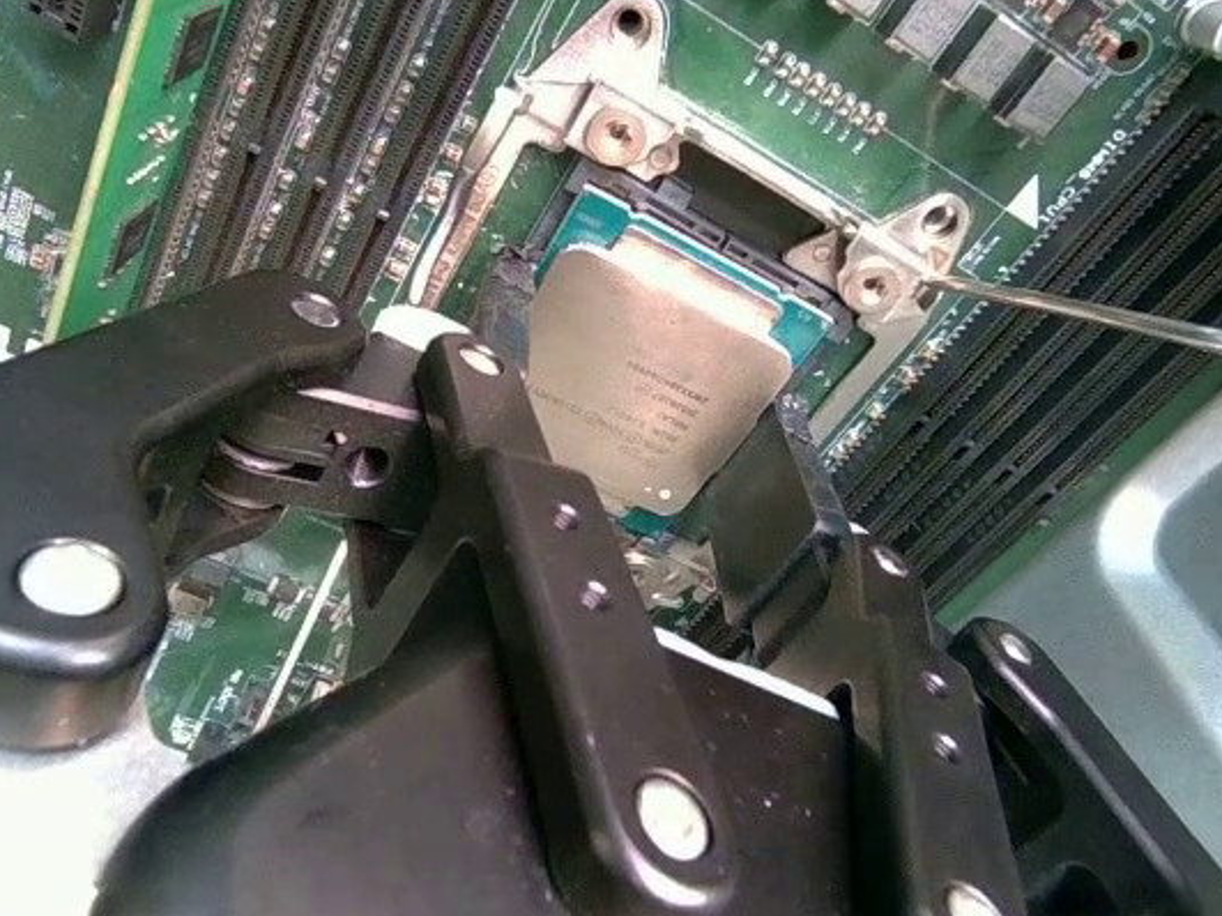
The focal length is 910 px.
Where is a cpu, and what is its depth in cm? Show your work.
Pixel: (663, 364)
Opposite edges: (534, 269), (748, 433)
Apparent size = √((748 − 534)² + (433 − 269)²) = 270 px
Real size ≈ 4.5 cm
Depth = focal length × real size / apparent size = 910 × 4.5 / 270 = 15.2 cm
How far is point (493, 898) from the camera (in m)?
0.057
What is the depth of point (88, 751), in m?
0.061
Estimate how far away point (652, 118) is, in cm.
12.7
